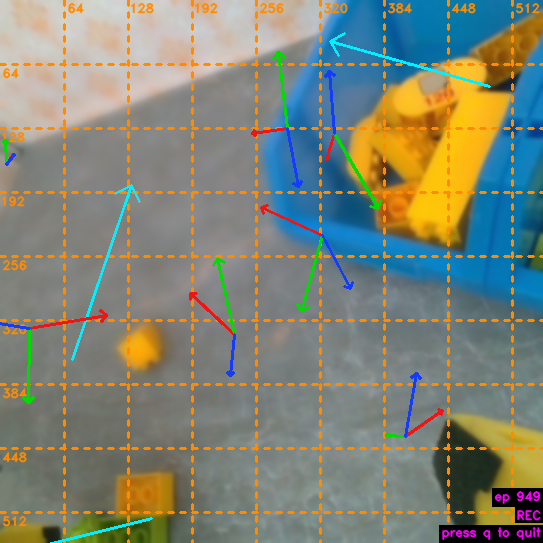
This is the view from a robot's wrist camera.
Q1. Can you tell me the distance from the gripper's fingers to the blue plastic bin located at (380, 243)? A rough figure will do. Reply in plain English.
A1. Distance from the fingertips to the blue plastic bin located at (380, 243): 24 cm.

